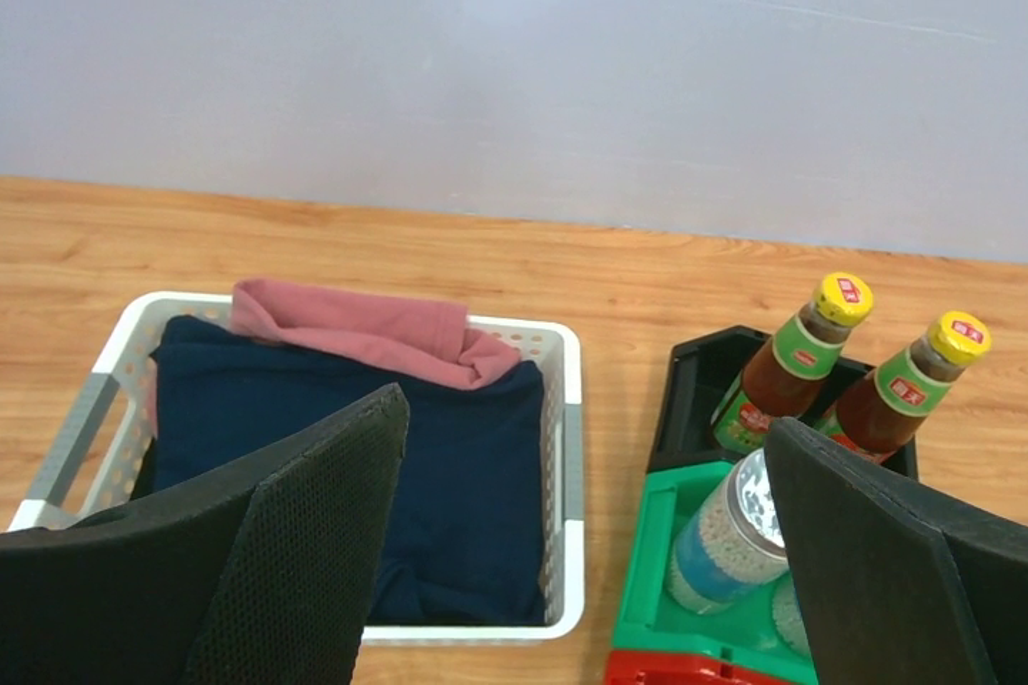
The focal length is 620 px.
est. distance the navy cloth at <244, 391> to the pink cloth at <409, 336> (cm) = 10.7
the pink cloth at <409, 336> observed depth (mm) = 419
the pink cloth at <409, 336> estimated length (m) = 0.188
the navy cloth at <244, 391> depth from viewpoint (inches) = 15.3
